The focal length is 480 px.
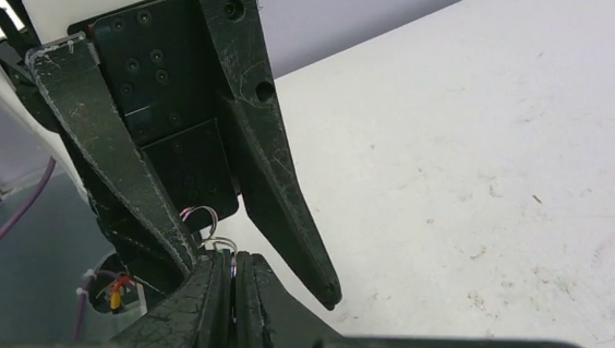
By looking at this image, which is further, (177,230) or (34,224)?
(34,224)

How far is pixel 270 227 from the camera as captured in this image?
0.190 meters

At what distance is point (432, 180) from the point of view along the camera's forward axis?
56.9 centimetres

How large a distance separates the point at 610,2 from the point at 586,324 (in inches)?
20.66

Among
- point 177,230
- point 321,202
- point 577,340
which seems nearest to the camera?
point 177,230

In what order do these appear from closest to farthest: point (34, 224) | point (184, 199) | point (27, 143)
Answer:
1. point (184, 199)
2. point (34, 224)
3. point (27, 143)

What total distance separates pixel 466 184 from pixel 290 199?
427 millimetres

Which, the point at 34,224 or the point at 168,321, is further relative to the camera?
the point at 34,224

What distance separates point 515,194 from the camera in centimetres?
53.7

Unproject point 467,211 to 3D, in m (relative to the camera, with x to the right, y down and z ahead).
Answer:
(0.168, 0.041, 0.531)

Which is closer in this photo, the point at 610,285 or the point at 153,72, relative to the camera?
the point at 153,72

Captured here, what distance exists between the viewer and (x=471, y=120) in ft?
2.059

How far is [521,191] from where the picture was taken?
1.767 ft

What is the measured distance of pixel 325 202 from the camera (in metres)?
0.571

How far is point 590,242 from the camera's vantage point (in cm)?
48.3

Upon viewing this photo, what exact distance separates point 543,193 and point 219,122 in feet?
1.433

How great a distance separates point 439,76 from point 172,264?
591mm

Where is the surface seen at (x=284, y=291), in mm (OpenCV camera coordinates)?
(-5, 26, 105)

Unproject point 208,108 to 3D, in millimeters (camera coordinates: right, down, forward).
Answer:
(-42, -27, 197)

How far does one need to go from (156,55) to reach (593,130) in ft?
1.811

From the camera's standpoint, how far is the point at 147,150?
18.9 centimetres

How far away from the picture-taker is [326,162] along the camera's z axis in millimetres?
619

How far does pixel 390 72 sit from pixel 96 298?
512mm
